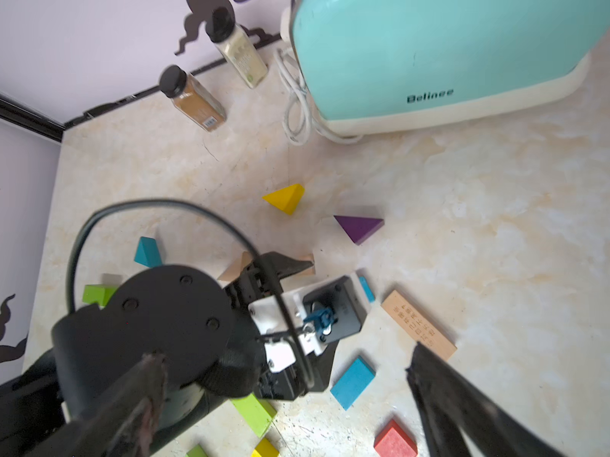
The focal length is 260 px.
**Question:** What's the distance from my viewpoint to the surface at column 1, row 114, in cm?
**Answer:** Estimated at 55.2cm.

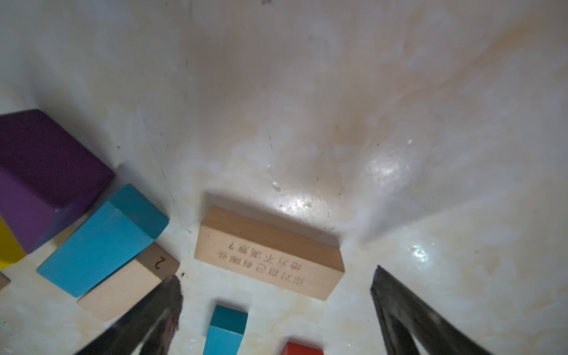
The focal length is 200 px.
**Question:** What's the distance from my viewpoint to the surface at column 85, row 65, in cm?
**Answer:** Estimated at 8.4cm.

